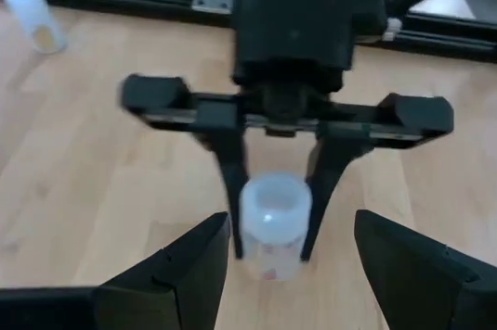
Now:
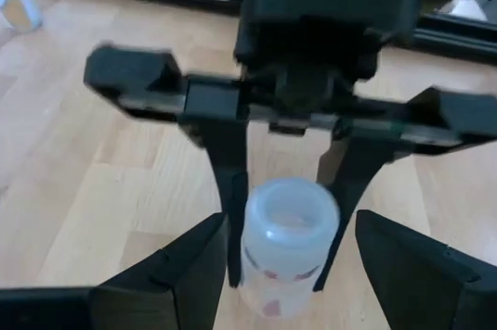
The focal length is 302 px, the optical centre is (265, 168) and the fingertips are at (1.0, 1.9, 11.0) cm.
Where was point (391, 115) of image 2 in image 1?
[361, 117]
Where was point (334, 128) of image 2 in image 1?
[316, 130]
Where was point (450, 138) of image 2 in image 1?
[414, 134]
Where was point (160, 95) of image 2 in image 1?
[176, 110]
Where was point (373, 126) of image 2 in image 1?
[346, 127]
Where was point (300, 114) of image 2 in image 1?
[286, 121]
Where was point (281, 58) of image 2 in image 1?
[268, 81]
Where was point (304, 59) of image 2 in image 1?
[282, 80]
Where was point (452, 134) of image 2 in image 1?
[416, 131]
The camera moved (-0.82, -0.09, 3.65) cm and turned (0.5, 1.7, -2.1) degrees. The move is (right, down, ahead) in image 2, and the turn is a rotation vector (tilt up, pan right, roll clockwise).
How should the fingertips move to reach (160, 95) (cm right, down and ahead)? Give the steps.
Match in image 1: (176, 110)
Lens distortion: small
Without the rotation = (176, 110) rotated by (-0.5, -1.7, 2.1) degrees = (168, 109)
Parallax in y = 109 − 95 = 14 px
Pixels from centre = 109 − 168 = -59 px
Depth = (focal length × move down − pixels from centre × move ahead) ÷ parallax = (302 × (-0.09) − (-59) × 3.65) ÷ 14 = (-27.18 − (-215.35)) ÷ 14 = 188.17 ÷ 14 = 13.4 cm
Right of the camera = (x − centre x) × depth ÷ focal length = (160 − 265) × 13.4 ÷ 302 = -4.7 cm
Down from the camera = (y − centre y) × depth ÷ focal length = (95 − 168) × 13.4 ÷ 302 = -3.2 cm
Offset = (right, down, depth) − fingertips = (-4.7, -3.2, 13.4) − (1.0, 1.9, 11.0) = (-5.7, -5.1, 2.4) cm
Would closing now pinch that exact spot? no
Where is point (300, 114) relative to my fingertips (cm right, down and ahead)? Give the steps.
Match in image 1: (286, 121)
Lens distortion: small
Without the rotation = (286, 121) rotated by (-0.5, -1.7, 2.1) degrees = (279, 124)
Parallax in x = 279 − 300 = -21 px
Pixels from centre = 279 − 265 = 14 px
Depth = (focal length × move right − pixels from centre × move ahead) ÷ parallax = (302 × (-0.82) − 14 × 3.65) ÷ (-21) = (-247.64 − 51.1) ÷ (-21) = -298.74 ÷ (-21) = 14.2 cm
Right of the camera = (x − centre x) × depth ÷ focal length = (300 − 265) × 14.2 ÷ 302 = 1.6 cm
Down from the camera = (y − centre y) × depth ÷ focal length = (114 − 168) × 14.2 ÷ 302 = -2.5 cm
Offset = (right, down, depth) − fingertips = (1.6, -2.5, 14.2) − (1.0, 1.9, 11.0) = (0.6, -4.4, 3.2) cm
Would closing now pinch that exact spot? no
